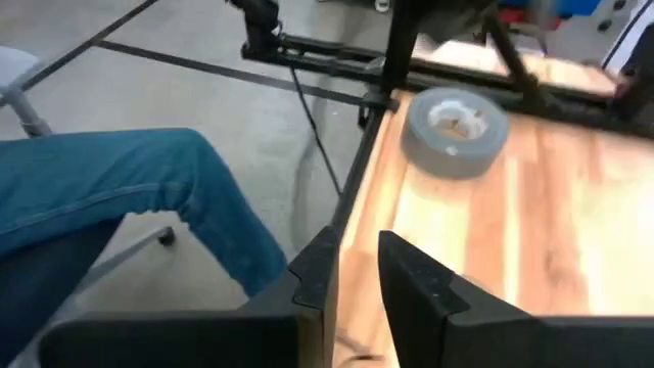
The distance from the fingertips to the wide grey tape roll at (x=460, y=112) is 0.425 m.
